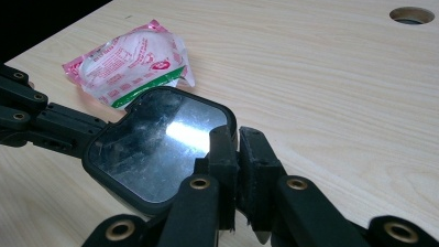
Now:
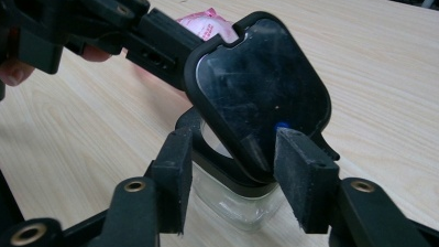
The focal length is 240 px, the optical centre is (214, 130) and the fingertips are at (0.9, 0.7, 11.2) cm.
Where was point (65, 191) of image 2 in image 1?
[4, 245]
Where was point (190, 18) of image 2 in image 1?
[127, 34]
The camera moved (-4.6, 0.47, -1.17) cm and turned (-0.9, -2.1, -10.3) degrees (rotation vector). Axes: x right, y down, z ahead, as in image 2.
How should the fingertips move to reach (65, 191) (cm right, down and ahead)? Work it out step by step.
In image 1: (4, 245)
Lens distortion: small
With the camera's turn undone = (4, 245) rotated by (0.9, 2.1, 10.3) degrees = (4, 200)
Parallax in x = 4 − 65 = -61 px
Pixels from centre = 4 − 214 = -210 px
Depth = (focal length × move right − pixels from centre × move ahead) / parallax = (240 × (-4.6) − (-210) × (-1.17)) / (-61) = (-1104 − 245.7) / (-61) = -1349.7 / (-61) = 22.1 cm
Right of the camera = (x − centre x) × depth / focal length = (65 − 214) × 22.1 / 240 = -13.7 cm
Down from the camera = (y − centre y) × depth / focal length = (191 − 130) × 22.1 / 240 = 5.6 cm
From the fingertips = (right, down, depth) − fingertips = (-13.7, 5.6, 22.1) − (0.9, 0.7, 11.2) = (-14.6, 4.9, 10.9) cm
Would the fingertips close on that exact spot? no
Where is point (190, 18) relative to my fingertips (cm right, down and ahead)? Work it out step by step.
In image 1: (127, 34)
Lens distortion: small
With the camera's turn undone = (127, 34) rotated by (0.9, 2.1, 10.3) degrees = (155, 18)
Parallax in x = 155 − 190 = -35 px
Pixels from centre = 155 − 214 = -59 px
Depth = (focal length × move right − pixels from centre × move ahead) / parallax = (240 × (-4.6) − (-59) × (-1.17)) / (-35) = (-1104 − 69.03) / (-35) = -1173.03 / (-35) = 33.5 cm
Right of the camera ≈ -3.3 cm
Down from the camera ≈ -15.8 cm
From the fingertips = (right, down, depth) − fingertips = (-3.3, -15.8, 33.5) − (0.9, 0.7, 11.2) = (-4.2, -16.5, 22.3) cm
Would the fingertips close on that exact spot? no
